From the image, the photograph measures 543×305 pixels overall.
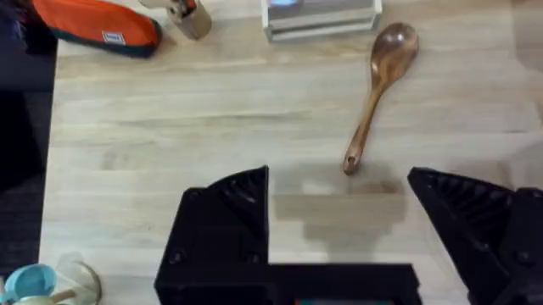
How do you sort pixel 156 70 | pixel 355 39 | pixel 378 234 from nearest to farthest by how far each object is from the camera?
pixel 378 234 < pixel 355 39 < pixel 156 70

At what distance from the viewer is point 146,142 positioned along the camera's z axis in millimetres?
560

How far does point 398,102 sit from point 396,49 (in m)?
0.085

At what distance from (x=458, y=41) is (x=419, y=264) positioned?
1.175ft

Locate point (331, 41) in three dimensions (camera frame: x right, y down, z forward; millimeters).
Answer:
(107, -196, 534)

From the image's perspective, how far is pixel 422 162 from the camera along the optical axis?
478 millimetres

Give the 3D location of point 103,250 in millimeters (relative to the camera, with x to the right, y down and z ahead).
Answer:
(-290, 166, 540)

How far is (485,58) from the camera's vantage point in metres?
0.488

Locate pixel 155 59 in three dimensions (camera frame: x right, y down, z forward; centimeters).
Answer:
(-21.4, -18.1, 58.4)

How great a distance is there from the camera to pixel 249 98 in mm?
541

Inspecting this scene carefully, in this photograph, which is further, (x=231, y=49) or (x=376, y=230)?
(x=231, y=49)

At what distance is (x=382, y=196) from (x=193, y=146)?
32.6 cm

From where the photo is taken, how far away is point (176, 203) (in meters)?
0.533

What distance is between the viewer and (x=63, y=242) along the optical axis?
0.555 m

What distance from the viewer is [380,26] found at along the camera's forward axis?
0.524 m

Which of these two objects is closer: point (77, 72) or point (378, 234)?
point (378, 234)

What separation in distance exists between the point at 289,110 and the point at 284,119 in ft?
0.056

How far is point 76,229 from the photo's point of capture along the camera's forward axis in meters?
0.555

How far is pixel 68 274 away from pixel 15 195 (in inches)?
54.93

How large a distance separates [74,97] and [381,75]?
0.568 meters

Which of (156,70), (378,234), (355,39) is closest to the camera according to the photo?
(378,234)

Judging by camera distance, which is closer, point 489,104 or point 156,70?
point 489,104

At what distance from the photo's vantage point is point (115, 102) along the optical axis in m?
0.583
